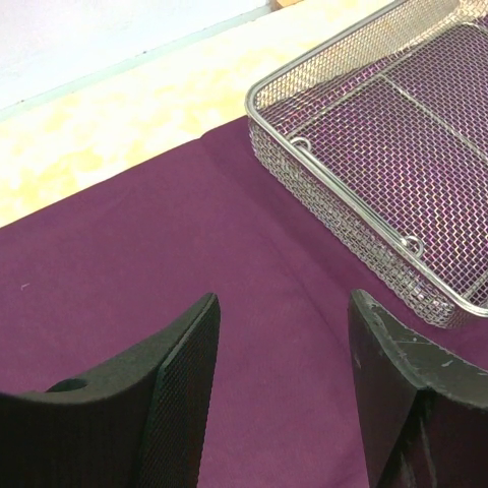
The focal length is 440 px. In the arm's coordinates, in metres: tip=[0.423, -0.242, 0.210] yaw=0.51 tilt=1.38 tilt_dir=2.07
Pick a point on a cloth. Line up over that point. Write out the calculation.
Cloth: at (41, 299)
Where the gripper would land: (270, 398)
Offset right in the picture ~ -0.176 m
Offset up in the picture ~ 0.067 m
Picture right, in the arm's axes = (cos(yaw), sin(yaw)) = (cos(0.51), sin(0.51)) = (0.873, 0.488)
Picture up, in the arm's axes = (-sin(yaw), cos(yaw)) = (-0.488, 0.873)
Move = offset right * picture right + offset up * picture up = -0.176 * (0.873, 0.488) + 0.067 * (-0.488, 0.873) = (-0.186, -0.027) m
Goal = tip + move = (0.423, -0.242) + (-0.186, -0.027) = (0.237, -0.269) m
Length of the move = sqrt((-0.186)**2 + (-0.027)**2) = 0.188 m
Already lined up (within 0.02 m)? 0.188 >= 0.02, so no
